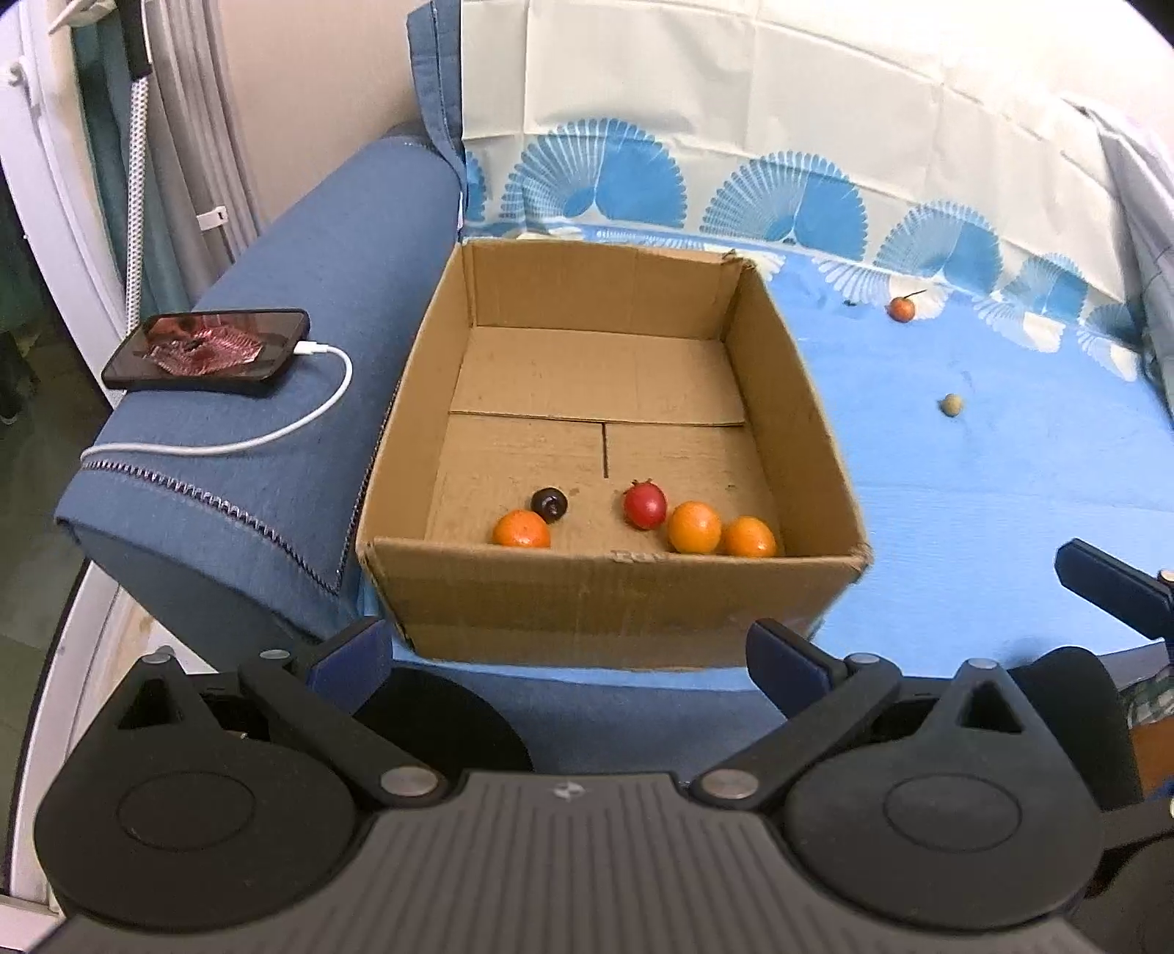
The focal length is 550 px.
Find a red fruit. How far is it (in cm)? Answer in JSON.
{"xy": [646, 505], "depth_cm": 38.4}
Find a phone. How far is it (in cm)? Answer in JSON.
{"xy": [238, 352], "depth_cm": 29.8}
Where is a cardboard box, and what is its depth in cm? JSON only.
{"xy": [585, 369], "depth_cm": 51.0}
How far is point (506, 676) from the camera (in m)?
0.358
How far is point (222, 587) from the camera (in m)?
0.247
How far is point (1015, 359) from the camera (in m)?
0.614
